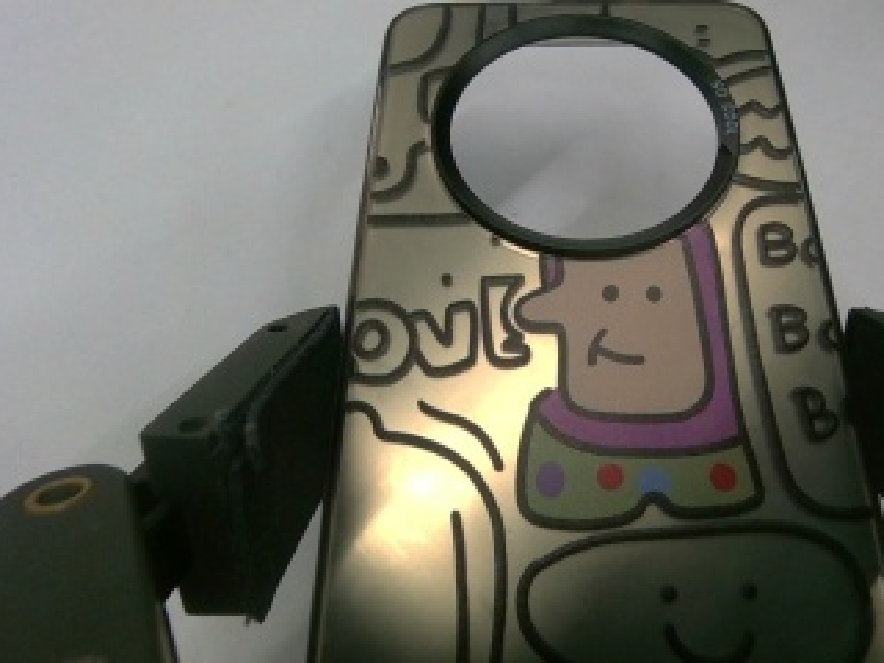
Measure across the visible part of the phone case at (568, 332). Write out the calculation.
Real span ≈ 6.8 cm
Edges: (349, 332), (838, 332)
Span in the image = 838 − 349 = 489 px
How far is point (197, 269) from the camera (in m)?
0.131
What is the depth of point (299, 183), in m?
0.144
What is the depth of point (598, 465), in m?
0.076
